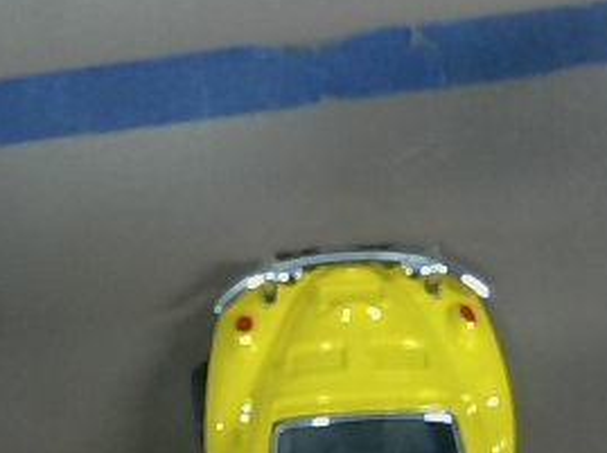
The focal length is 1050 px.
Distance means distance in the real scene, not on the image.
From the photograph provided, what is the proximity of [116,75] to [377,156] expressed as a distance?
42 millimetres

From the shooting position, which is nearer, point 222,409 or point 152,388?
point 222,409

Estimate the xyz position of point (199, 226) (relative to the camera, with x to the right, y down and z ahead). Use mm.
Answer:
(-16, 0, 164)

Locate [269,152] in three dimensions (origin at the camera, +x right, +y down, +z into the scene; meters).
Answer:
(-0.005, -0.012, 0.162)

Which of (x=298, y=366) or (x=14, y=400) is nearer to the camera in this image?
(x=298, y=366)

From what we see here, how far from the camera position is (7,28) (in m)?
0.16

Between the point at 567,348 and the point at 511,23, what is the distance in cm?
5.3

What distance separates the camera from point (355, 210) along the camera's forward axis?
16.5 centimetres

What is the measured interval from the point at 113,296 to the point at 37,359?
1.7 centimetres

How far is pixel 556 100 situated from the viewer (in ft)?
0.53

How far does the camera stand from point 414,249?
0.540 feet

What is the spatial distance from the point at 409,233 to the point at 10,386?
69 mm

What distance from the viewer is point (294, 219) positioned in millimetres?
165

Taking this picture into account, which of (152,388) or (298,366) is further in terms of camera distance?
(152,388)

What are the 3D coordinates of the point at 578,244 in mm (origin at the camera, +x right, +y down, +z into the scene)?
(44, 3, 167)

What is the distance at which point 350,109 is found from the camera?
16.1 centimetres

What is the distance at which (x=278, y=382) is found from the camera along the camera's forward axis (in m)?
0.14

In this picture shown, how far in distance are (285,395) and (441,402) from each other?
21 millimetres

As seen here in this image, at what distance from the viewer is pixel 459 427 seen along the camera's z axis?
0.463 feet

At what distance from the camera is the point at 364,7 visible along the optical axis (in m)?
0.16

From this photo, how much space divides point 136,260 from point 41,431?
0.03m
